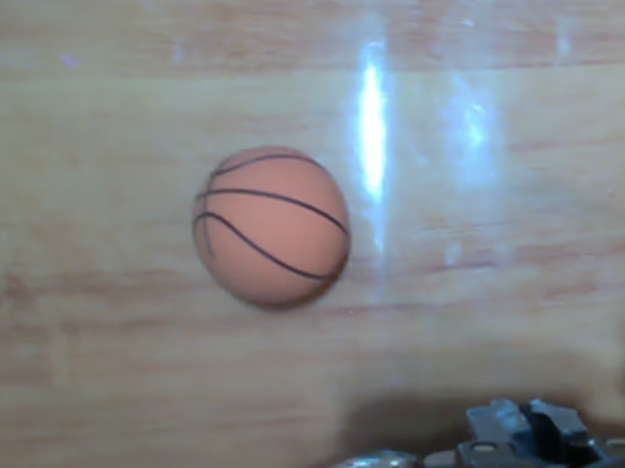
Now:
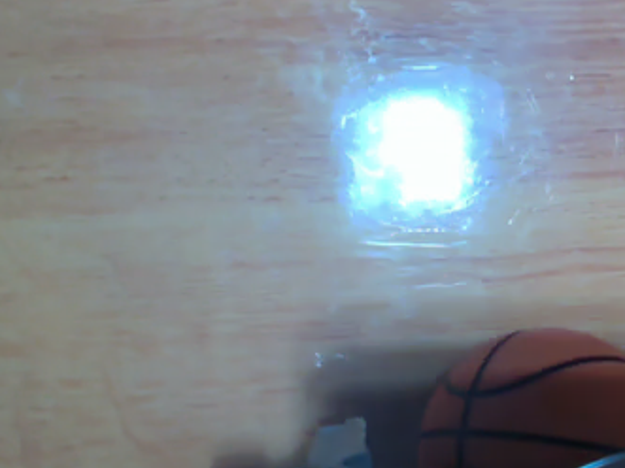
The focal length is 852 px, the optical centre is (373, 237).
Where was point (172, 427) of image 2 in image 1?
[54, 218]
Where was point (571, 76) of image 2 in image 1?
[314, 3]
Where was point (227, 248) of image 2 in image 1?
[93, 105]
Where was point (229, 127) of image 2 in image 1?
[96, 28]
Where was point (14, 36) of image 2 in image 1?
out of view
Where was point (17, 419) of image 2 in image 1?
out of view
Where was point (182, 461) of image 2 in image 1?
[60, 240]
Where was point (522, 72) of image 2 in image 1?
out of view
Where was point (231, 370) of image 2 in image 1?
[93, 183]
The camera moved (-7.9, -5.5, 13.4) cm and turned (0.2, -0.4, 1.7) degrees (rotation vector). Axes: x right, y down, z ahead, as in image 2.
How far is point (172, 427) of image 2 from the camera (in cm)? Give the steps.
Same point in image 1: (54, 218)
Lens distortion: small
Without the rotation = (54, 218) rotated by (-0.2, 0.4, -1.7) degrees = (60, 230)
Parallax in y = 230 - 427 = -197 px
Pixels from centre = 230 - 237 = -7 px
Depth = (focal length * move down - pixels from centre * move ahead) / parallax = (852 * (-5.5) - (-7) * 13.4) / (-197) = (-4686 - (-93.8)) / (-197) = -4592.2 / (-197) = 23.3 cm
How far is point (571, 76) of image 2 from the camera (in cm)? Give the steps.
Same point in image 1: (314, 3)
Lens distortion: small
Without the rotation = (314, 3) rotated by (-0.2, 0.4, -1.7) degrees = (313, 8)
Parallax in x = 313 - 571 = -258 px
Pixels from centre = 313 - 373 = -60 px
Depth = (focal length * move right - pixels from centre * move ahead) / parallax = (852 * (-7.9) - (-60) * 13.4) / (-258) = (-6730.8 - (-804)) / (-258) = -5926.8 / (-258) = 23.0 cm
